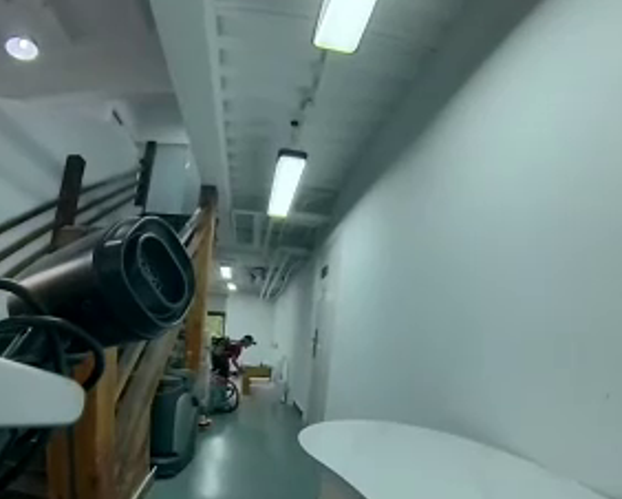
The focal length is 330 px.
Q1. Compare the depth of the point at 243,221 and the hair dryer at pixel 120,277. Which is farther?
A1. The point at 243,221 is further away.

Q2. Compare the depth of the point at 226,149 and the point at 261,272. Which is farther?
A2. The point at 261,272 is further away.

Q3. Compare the depth of the point at 354,58 and the point at 82,336. Which is farther?
A3. The point at 354,58 is further away.

Q4. Compare the depth of the point at 409,45 and the point at 466,327. Which is farther?
A4. The point at 409,45 is further away.

